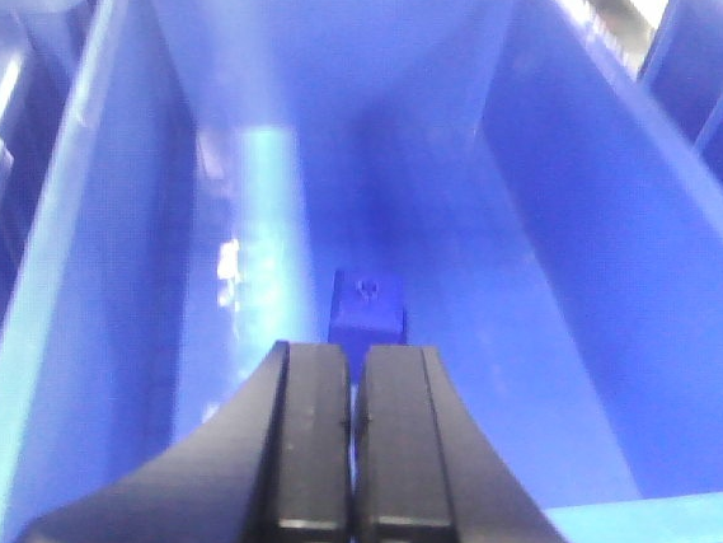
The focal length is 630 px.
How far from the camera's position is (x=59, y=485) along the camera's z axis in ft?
0.833

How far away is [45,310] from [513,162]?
1.368ft

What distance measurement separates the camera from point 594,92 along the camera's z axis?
16.91 inches

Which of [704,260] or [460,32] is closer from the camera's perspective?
[704,260]

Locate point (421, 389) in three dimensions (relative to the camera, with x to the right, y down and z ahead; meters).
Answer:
(0.010, 0.020, 0.105)

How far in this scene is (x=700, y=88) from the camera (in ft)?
1.723

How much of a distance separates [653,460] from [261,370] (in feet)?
1.131

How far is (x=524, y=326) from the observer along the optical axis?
18.64 inches

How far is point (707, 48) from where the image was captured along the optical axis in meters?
0.512

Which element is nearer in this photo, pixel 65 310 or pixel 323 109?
pixel 65 310

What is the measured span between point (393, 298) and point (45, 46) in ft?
0.949

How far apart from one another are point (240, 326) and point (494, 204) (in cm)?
25.4

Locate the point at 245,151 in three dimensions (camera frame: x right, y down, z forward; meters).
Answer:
(-0.110, -0.113, 0.587)

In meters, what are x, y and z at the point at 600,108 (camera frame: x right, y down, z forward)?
(0.159, -0.109, 0.423)

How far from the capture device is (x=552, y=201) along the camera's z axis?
0.494 metres

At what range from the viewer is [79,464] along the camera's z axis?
11.01 inches

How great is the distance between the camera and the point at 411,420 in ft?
0.317

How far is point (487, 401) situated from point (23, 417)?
0.292 metres

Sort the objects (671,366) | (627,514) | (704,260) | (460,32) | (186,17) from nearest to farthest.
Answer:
(627,514) → (704,260) → (671,366) → (186,17) → (460,32)

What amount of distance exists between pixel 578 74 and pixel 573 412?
9.20 inches

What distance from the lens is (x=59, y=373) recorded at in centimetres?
26.0

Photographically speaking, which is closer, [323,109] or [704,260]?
[704,260]

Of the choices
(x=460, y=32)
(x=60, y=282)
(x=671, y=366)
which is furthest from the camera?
(x=460, y=32)
